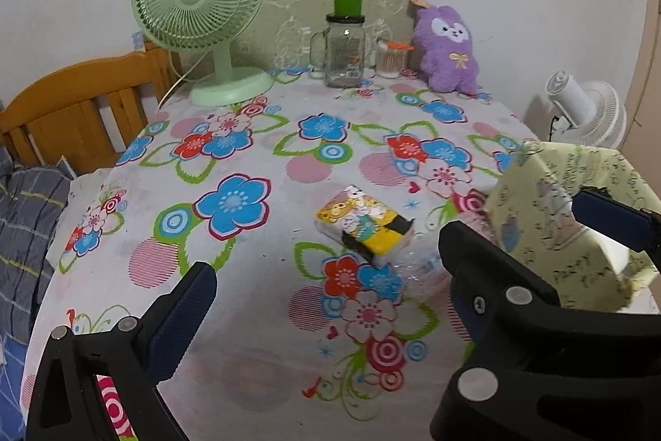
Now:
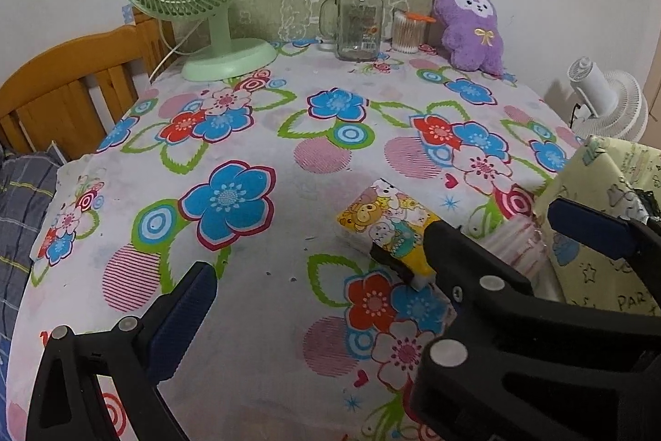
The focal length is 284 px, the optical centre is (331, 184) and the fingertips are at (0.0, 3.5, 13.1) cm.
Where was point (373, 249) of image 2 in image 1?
[344, 237]
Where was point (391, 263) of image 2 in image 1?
[357, 247]
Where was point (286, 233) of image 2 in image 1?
[278, 227]
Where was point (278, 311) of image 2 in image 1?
[271, 282]
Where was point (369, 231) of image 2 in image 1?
[340, 222]
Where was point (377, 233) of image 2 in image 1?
[345, 223]
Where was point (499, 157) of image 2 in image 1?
[461, 167]
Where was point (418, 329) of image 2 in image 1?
[378, 297]
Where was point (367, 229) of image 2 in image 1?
[338, 220]
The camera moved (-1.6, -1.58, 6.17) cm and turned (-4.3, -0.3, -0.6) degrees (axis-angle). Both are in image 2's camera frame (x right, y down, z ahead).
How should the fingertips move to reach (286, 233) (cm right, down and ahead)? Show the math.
In image 1: (278, 227)
Lens distortion: small
Corrected for the turn = (278, 227) rotated by (4.3, 0.3, 0.6) degrees = (280, 205)
Shift in y = 205 - 233 = -28 px
Pixels from centre = 205 - 184 = 21 px
Depth = (focal length · move down - pixels from centre · move ahead) / shift = (284 · (-1.58) - 21 · 6.17) / (-28) = (-448.72 - 129.57) / (-28) = -578.29 / (-28) = 20.7 cm
Right of the camera ≈ -3.4 cm
Down from the camera ≈ 3.7 cm
From the fingertips = (right, down, depth) - fingertips = (-3.4, 3.7, 20.7) - (0.0, 3.5, 13.1) = (-3.4, 0.2, 7.6) cm
Is that point where the fingertips would close? no
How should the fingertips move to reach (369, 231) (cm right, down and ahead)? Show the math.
In image 1: (340, 222)
Lens distortion: small
Corrected for the turn = (340, 222) rotated by (4.3, 0.3, 0.6) degrees = (341, 201)
Shift in y = 201 - 231 = -30 px
Pixels from centre = 201 - 184 = 17 px
Depth = (focal length · move down - pixels from centre · move ahead) / shift = (284 · (-1.58) - 17 · 6.17) / (-30) = (-448.72 - 104.89) / (-30) = -553.61 / (-30) = 18.5 cm
Right of the camera = (x - centre x) · depth / focal length = (369 - 331) · 18.5 / 284 = 2.5 cm
Down from the camera = (y - centre y) · depth / focal length = (231 - 184) · 18.5 / 284 = 3.1 cm
From the fingertips = (right, down, depth) - fingertips = (2.5, 3.1, 18.5) - (0.0, 3.5, 13.1) = (2.5, -0.4, 5.4) cm
Is that point where the fingertips would close? no
